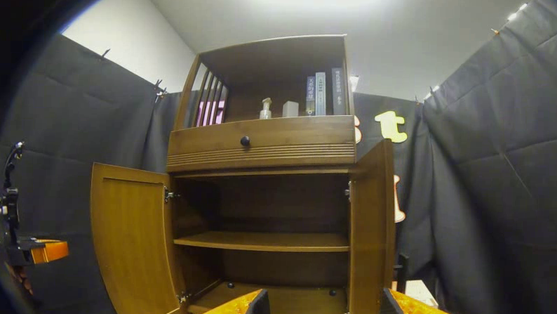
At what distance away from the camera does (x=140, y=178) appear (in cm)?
9.4

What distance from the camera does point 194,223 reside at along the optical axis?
0.139 m

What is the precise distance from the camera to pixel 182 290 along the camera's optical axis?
0.107m

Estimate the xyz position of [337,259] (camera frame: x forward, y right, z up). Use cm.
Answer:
(15.3, 4.4, -9.0)

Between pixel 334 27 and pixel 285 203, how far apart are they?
0.247 metres

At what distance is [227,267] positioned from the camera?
16.6 cm

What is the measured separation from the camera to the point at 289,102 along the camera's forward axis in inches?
6.72

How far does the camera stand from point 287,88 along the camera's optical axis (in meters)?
0.194

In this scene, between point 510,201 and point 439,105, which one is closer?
point 510,201

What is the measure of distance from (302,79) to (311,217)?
13.1 cm

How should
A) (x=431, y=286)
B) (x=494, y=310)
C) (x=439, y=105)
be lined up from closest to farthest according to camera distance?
(x=494, y=310), (x=431, y=286), (x=439, y=105)

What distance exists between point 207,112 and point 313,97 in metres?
0.083

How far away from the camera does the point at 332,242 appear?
112mm

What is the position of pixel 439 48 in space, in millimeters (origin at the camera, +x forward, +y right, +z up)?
(221, 204, 191)

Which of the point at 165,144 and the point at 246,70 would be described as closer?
the point at 246,70

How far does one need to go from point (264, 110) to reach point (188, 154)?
0.073m

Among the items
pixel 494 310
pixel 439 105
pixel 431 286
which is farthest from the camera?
pixel 439 105

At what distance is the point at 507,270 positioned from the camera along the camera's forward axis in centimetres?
7.7

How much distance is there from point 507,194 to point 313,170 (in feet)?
0.485

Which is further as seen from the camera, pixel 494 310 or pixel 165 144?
pixel 165 144

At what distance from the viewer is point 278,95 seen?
0.636 feet

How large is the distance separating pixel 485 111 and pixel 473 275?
165 millimetres

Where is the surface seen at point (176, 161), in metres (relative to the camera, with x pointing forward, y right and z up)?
(0.115, -0.056, -0.001)
